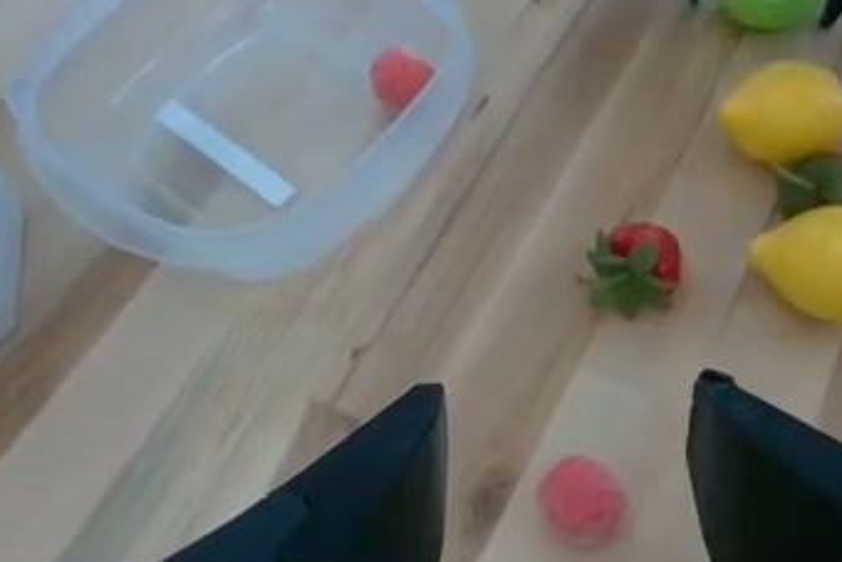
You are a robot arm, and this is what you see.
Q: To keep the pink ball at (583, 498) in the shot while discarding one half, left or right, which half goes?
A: Left.
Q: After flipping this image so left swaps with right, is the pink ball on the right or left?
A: Left.
